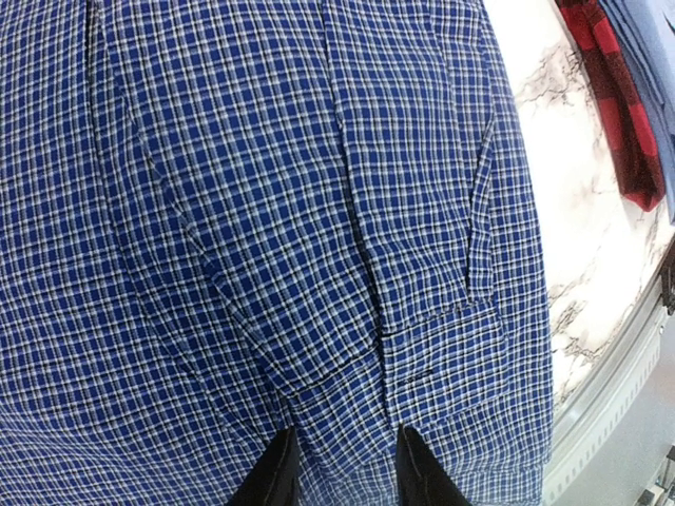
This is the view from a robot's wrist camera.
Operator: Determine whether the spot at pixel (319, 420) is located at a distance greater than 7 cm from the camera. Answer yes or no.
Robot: Yes.
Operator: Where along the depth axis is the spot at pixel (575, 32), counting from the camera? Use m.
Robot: I'd estimate 0.181 m.
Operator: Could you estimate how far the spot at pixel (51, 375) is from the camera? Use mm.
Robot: About 103 mm.
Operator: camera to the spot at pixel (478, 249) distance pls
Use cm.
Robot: It's roughly 15.6 cm from the lens.
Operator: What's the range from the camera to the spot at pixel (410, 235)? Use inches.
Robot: Maybe 5.7 in.
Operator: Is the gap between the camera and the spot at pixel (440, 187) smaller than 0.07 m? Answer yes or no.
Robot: No.
